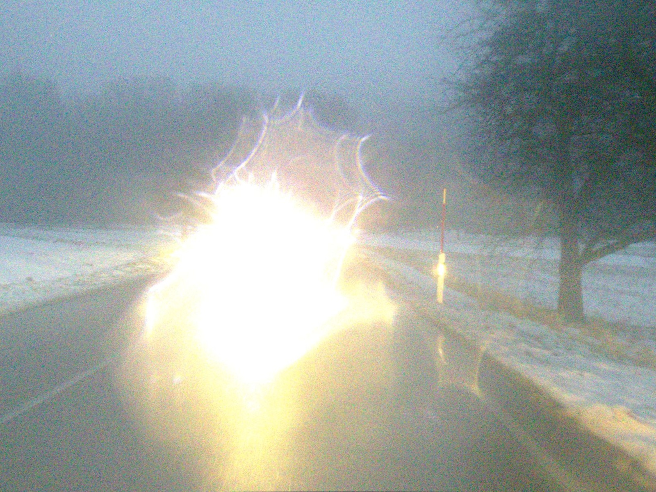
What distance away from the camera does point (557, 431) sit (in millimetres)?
10727

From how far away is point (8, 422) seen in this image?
1112cm

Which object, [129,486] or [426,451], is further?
[426,451]

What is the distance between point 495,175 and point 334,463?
2458 centimetres

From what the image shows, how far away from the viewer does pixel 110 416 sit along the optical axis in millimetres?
11460

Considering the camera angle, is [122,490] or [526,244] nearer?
[122,490]

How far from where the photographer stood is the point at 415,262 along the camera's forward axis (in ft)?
89.9

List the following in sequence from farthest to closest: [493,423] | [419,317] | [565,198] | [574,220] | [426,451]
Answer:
1. [565,198]
2. [574,220]
3. [419,317]
4. [493,423]
5. [426,451]

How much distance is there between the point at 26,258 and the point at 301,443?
18461mm

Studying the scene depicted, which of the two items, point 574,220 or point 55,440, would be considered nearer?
point 55,440

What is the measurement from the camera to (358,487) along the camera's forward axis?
8.32 meters

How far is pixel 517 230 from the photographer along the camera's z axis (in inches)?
1124

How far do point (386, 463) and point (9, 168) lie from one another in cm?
1943

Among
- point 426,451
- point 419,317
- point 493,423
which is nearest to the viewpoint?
point 426,451

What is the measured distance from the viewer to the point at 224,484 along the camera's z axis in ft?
28.0

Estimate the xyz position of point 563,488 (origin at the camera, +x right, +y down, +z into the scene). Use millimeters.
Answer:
(1398, 1425, 8323)

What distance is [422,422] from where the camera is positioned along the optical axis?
437 inches

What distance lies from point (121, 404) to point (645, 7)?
10634 mm

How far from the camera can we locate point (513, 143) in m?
33.3

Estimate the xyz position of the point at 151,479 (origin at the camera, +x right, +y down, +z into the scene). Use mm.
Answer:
(-1076, 1408, 8556)

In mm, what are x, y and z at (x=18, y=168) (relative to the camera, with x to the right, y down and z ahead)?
(-5997, -1488, 27265)

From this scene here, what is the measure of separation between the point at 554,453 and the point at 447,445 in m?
0.77

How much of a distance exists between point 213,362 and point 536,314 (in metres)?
13.3
